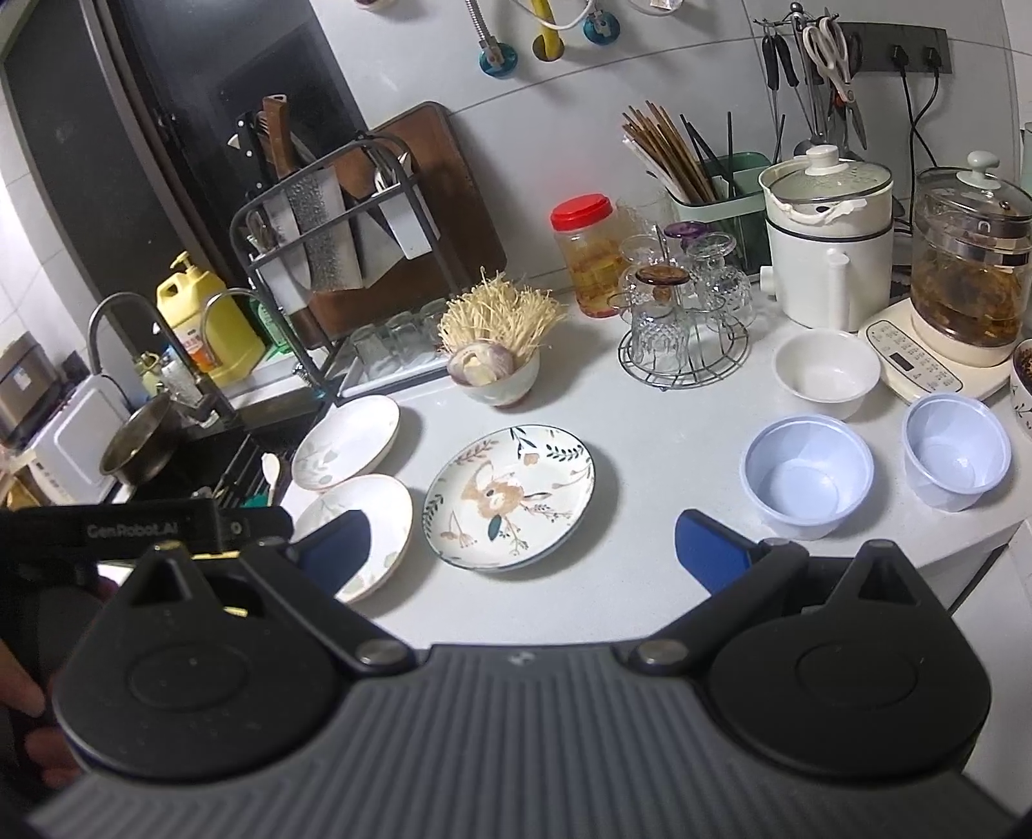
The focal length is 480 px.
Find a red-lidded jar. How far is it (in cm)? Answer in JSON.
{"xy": [585, 225], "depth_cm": 64.2}
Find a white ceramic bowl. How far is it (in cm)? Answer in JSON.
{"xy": [825, 368], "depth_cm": 45.8}
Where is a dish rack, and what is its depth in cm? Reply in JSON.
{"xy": [374, 146], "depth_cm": 52.9}
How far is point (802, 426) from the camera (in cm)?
38.3
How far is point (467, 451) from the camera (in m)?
0.535
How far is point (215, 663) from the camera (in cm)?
4.5
